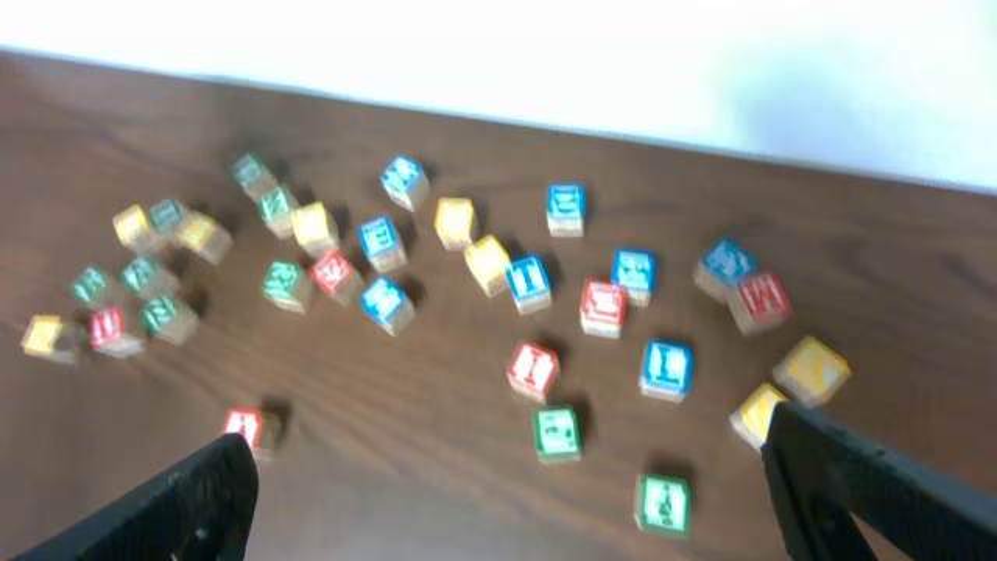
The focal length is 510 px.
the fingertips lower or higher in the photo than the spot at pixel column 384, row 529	higher
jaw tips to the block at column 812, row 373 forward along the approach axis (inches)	9
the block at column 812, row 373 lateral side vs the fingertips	right
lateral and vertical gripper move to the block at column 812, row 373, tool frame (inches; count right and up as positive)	(9, -5)
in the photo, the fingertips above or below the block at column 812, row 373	below
